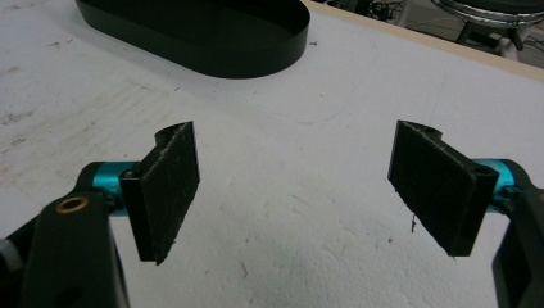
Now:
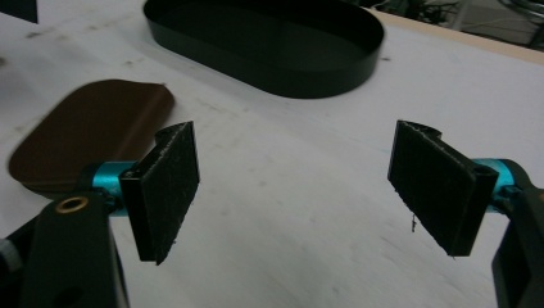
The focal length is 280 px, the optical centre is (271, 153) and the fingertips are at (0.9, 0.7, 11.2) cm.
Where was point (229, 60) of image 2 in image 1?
[160, 41]
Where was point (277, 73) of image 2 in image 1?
[206, 53]
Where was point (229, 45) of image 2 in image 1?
[164, 28]
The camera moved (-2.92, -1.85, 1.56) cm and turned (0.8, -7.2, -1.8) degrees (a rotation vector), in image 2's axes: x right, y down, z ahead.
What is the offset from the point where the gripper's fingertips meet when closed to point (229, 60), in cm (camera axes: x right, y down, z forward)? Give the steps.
Match in image 1: (160, 41)
Lens distortion: small
With the camera's turn undone = (160, 41) rotated by (-0.8, 7.2, 1.8) degrees = (203, 47)
Shift in x = 203 - 229 = -26 px
Pixels from centre = 203 - 271 = -68 px
Depth = (focal length · move right - pixels from centre · move ahead) / shift = (280 · (-2.92) - (-68) · 1.56) / (-26) = (-817.6 - (-106.08)) / (-26) = -711.52 / (-26) = 27.4 cm
Right of the camera = (x - centre x) · depth / focal length = (229 - 271) · 27.4 / 280 = -4.1 cm
Down from the camera = (y - centre y) · depth / focal length = (60 - 153) · 27.4 / 280 = -9.1 cm
From the fingertips = (right, down, depth) - fingertips = (-4.1, -9.1, 27.4) - (0.9, 0.7, 11.2) = (-5.0, -9.8, 16.2) cm
Is that point where the fingertips would close? no
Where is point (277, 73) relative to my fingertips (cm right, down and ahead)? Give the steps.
Match in image 1: (206, 53)
Lens distortion: small
With the camera's turn undone = (206, 53) rotated by (-0.8, 7.2, 1.8) degrees = (245, 58)
Shift in x = 245 - 277 = -32 px
Pixels from centre = 245 - 271 = -26 px
Depth = (focal length · move right - pixels from centre · move ahead) / shift = (280 · (-2.92) - (-26) · 1.56) / (-32) = (-817.6 - (-40.56)) / (-32) = -777.04 / (-32) = 24.3 cm
Right of the camera = (x - centre x) · depth / focal length = (277 - 271) · 24.3 / 280 = 0.5 cm
Down from the camera = (y - centre y) · depth / focal length = (73 - 153) · 24.3 / 280 = -6.9 cm
From the fingertips = (right, down, depth) - fingertips = (0.5, -6.9, 24.3) - (0.9, 0.7, 11.2) = (-0.4, -7.6, 13.1) cm
Is that point where the fingertips would close? no
